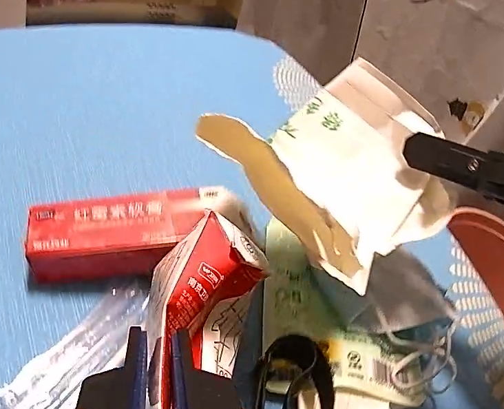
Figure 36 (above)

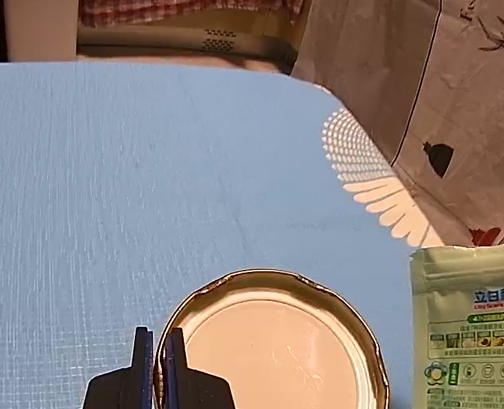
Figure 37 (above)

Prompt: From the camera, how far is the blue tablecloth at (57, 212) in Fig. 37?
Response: ~24.9 centimetres

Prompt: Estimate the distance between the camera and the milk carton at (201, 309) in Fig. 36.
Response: ~13.1 centimetres

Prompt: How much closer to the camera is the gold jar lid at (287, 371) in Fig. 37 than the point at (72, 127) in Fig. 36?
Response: 16.2 centimetres

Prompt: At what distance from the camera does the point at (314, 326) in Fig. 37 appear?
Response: ~14.6 centimetres

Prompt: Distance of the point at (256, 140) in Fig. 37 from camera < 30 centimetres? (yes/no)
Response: no

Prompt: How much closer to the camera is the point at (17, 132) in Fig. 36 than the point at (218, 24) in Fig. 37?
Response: 95.6 centimetres

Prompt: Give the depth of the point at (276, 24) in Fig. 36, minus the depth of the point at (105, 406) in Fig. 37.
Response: 94.1 centimetres

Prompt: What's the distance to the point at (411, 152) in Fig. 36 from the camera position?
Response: ~20.3 centimetres

